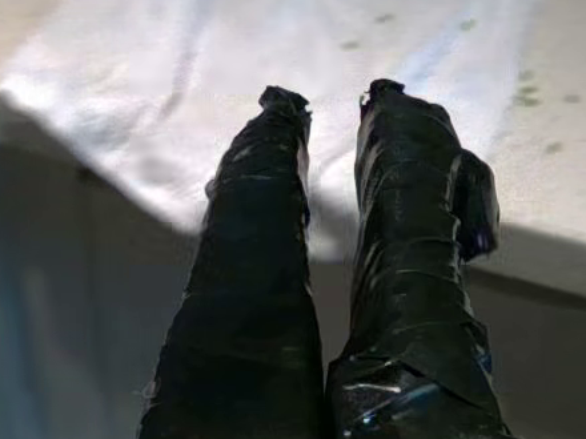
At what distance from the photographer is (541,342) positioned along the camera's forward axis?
0.52 meters

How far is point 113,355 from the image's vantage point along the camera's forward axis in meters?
0.66

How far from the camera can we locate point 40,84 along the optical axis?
450 mm

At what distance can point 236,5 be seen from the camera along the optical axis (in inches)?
21.02

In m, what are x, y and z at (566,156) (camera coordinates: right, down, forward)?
(0.144, -0.033, 0.474)

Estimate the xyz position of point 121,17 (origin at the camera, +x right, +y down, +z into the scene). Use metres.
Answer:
(-0.103, -0.120, 0.508)

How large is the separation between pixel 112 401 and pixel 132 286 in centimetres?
16.7

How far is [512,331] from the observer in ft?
1.69

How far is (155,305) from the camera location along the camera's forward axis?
1.954 ft

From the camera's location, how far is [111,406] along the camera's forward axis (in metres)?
0.71

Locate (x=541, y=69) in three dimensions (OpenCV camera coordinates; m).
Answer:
(0.146, -0.089, 0.527)

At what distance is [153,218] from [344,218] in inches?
5.83

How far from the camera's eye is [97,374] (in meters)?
0.69

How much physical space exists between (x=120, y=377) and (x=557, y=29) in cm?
40.9

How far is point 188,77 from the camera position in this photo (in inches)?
18.98

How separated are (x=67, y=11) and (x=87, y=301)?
0.704 ft
